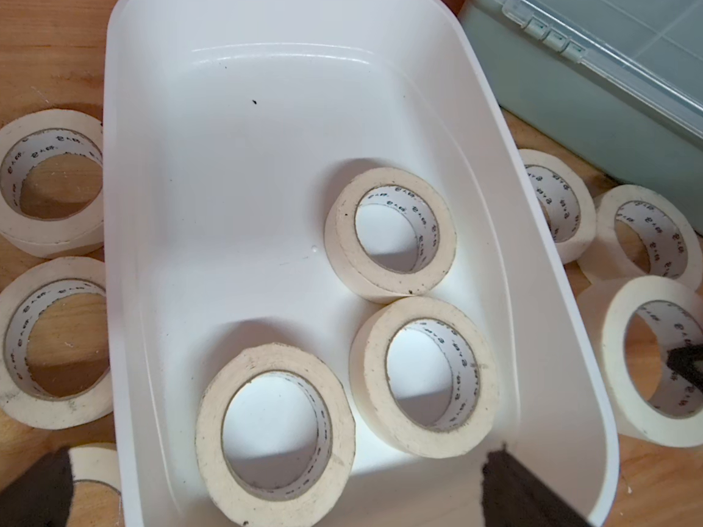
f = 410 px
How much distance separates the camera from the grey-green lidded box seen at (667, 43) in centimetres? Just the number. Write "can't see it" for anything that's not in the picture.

40.2

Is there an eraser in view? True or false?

false

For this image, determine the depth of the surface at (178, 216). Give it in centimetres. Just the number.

34.5

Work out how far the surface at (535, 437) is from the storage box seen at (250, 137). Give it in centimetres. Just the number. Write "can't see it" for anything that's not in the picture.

34.4

